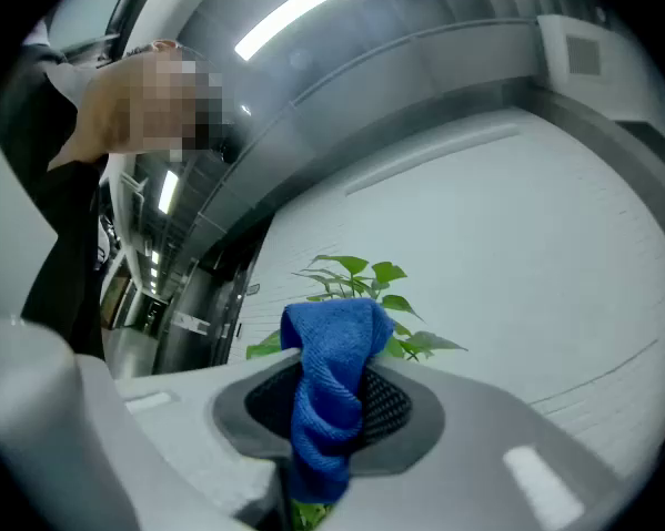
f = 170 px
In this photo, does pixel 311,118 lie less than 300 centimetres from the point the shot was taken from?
yes
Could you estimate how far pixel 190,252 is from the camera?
329 centimetres
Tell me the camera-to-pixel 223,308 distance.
257 centimetres
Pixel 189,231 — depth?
281 centimetres
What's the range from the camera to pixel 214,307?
292 centimetres
